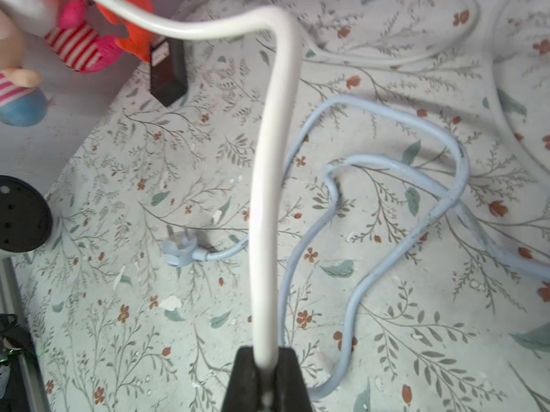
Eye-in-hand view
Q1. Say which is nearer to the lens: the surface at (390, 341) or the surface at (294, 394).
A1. surface at (294, 394)

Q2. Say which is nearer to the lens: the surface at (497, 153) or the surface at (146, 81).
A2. surface at (497, 153)

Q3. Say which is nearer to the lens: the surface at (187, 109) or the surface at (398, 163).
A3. surface at (398, 163)

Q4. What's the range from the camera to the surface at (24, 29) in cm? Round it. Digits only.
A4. 43

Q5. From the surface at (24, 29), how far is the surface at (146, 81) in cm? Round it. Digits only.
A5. 18

